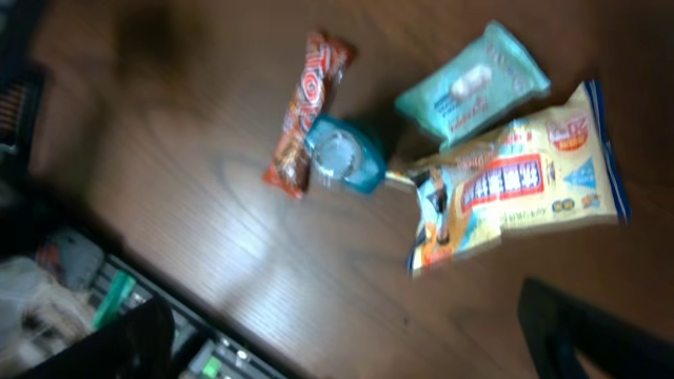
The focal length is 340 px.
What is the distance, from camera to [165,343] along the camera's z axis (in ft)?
0.302

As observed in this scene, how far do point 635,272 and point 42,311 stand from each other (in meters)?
0.679

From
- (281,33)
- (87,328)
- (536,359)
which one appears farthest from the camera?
(87,328)

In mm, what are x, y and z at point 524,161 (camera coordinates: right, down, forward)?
(179, -25, 319)

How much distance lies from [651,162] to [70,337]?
68.9cm

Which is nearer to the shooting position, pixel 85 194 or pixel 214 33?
pixel 214 33

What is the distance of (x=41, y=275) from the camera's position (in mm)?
407

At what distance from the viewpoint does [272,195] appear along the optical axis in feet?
1.317

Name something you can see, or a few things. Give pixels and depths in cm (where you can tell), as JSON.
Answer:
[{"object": "yellow snack bag", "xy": [515, 190], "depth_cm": 33.0}, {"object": "teal round pack", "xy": [342, 156]}, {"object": "red candy bar", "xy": [305, 111], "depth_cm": 36.8}, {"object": "mint wipes pack", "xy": [475, 81], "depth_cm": 32.7}]

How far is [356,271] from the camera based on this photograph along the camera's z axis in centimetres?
39.9

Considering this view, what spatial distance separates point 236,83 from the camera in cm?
39.2

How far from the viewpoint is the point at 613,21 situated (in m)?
0.339

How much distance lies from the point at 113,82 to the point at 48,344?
33.0cm

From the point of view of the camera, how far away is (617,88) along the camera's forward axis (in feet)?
1.131

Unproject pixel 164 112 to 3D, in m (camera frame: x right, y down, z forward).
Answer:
(-0.202, -0.091, 0.406)

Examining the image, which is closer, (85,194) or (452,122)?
(452,122)

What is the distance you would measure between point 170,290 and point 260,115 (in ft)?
0.808

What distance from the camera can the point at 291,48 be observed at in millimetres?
380
